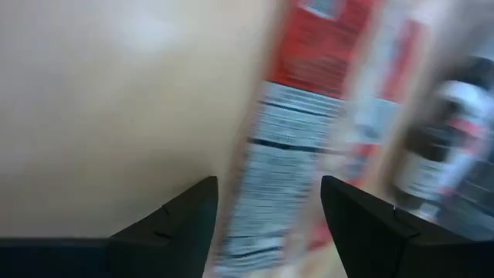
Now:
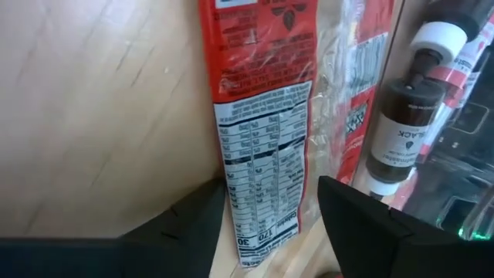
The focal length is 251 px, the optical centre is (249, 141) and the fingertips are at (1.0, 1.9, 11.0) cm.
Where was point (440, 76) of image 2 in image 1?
[457, 125]
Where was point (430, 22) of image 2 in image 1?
[453, 80]
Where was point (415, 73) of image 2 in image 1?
[439, 119]
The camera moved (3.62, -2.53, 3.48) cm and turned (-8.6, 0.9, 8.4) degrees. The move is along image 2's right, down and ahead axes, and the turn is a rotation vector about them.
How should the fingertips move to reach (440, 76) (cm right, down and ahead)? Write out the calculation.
Match in image 1: (457, 125)
Lens distortion: small
Corrected for the turn = (457, 125) rotated by (8.6, -0.9, -8.4) degrees = (449, 56)
Shift in y = 56 - 76 = -20 px
Pixels from centre = 56 - 141 = -85 px
Depth = (focal length · move down - pixels from centre · move ahead) / shift = (251 · (-2.53) - (-85) · 3.48) / (-20) = (-635.03 - (-295.8)) / (-20) = -339.23 / (-20) = 17.0 cm
Right of the camera ≈ 13.2 cm
Down from the camera ≈ -4.5 cm
From the fingertips = (right, down, depth) - fingertips = (13.2, -4.5, 17.0) - (1.0, 1.9, 11.0) = (12.2, -6.4, 6.0) cm
Between the fingers? no
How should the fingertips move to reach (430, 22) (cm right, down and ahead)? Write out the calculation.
Match in image 1: (453, 80)
Lens distortion: small
Corrected for the turn = (453, 80) rotated by (8.6, -0.9, -8.4) degrees = (444, 8)
Shift in x = 444 - 430 = 14 px
Pixels from centre = 444 - 249 = 195 px
Depth = (focal length · move right - pixels from centre · move ahead) / shift = (251 · 3.62 - 195 · 3.48) / 14 = (908.62 - 678.6) / 14 = 230.02 / 14 = 16.4 cm
Right of the camera ≈ 12.0 cm
Down from the camera ≈ -7.9 cm
From the fingertips = (right, down, depth) - fingertips = (12.0, -7.9, 16.4) - (1.0, 1.9, 11.0) = (11.0, -9.8, 5.4) cm
Between the fingers? no
